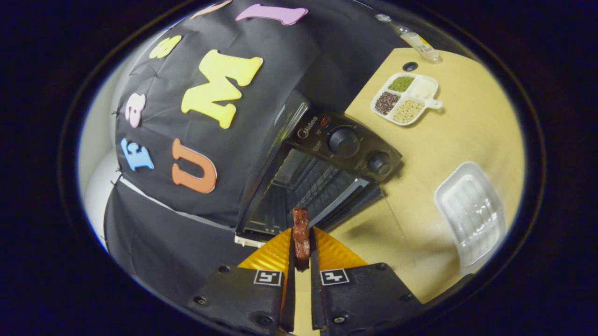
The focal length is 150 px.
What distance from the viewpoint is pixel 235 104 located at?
0.486m

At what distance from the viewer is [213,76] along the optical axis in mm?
397

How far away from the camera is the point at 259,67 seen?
1.330 ft

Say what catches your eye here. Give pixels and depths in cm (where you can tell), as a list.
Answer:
- open toaster oven (322, 172): 35.6 cm
- lowered door (262, 219): 34.7 cm
- empty clear tray (472, 210)
- brown food strip (301, 233)

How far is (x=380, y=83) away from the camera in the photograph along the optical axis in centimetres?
33.7

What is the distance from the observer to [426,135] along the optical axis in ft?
0.636

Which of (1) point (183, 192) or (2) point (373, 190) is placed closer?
(2) point (373, 190)

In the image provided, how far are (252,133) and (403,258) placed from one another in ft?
2.079

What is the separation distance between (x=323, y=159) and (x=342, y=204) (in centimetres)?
13.1

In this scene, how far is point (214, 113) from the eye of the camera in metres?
0.493

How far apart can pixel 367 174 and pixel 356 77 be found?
19.65 inches

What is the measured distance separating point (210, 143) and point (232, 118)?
0.171 meters

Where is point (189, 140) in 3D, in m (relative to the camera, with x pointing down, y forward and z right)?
(-0.161, 0.537, -0.530)

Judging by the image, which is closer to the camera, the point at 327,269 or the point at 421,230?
the point at 327,269

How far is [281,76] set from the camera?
438 millimetres

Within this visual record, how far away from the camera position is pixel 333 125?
0.159 meters

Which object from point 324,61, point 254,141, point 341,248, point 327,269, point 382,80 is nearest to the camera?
point 327,269

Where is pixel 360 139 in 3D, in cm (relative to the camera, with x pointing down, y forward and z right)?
(-4.5, 17.7, 7.3)
